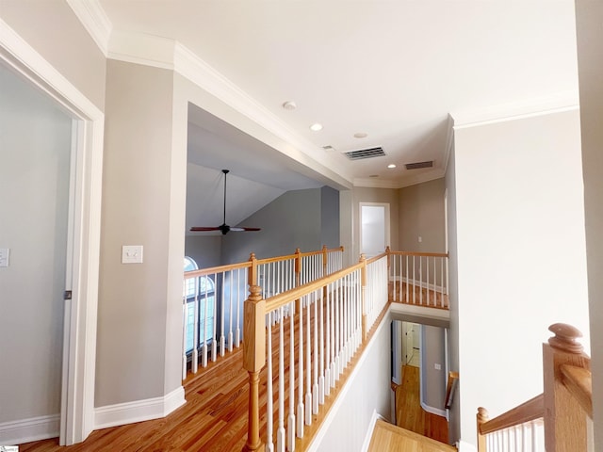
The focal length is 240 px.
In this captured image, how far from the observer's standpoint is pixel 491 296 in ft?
8.43

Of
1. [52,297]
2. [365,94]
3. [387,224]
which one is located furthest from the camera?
[387,224]

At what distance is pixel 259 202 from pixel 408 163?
3989 mm

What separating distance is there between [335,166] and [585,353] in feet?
13.6

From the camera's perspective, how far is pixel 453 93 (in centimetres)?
238

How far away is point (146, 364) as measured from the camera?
1.59 metres

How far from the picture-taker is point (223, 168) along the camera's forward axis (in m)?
4.68

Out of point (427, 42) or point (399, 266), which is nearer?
point (427, 42)

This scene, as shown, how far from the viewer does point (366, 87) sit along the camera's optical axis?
7.52 feet

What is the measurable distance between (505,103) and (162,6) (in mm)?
3128

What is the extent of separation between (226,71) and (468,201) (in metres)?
2.76

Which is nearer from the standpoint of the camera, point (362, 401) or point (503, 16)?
point (503, 16)

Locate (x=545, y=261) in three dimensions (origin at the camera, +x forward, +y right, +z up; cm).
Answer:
(238, 239, -35)

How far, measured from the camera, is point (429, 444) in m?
2.76

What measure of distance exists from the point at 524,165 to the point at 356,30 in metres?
2.21

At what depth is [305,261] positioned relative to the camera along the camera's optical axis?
13.8 feet

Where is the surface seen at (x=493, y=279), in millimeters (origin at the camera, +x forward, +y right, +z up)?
(2562, 2021, -561)

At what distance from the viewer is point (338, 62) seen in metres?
1.95

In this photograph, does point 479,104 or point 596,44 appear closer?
point 596,44

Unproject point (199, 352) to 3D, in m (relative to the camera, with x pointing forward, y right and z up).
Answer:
(2.59, -1.09, -1.35)

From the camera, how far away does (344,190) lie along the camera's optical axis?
5453mm

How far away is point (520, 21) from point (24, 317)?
3570 millimetres

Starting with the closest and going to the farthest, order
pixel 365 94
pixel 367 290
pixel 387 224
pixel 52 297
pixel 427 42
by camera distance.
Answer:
pixel 52 297
pixel 427 42
pixel 365 94
pixel 367 290
pixel 387 224
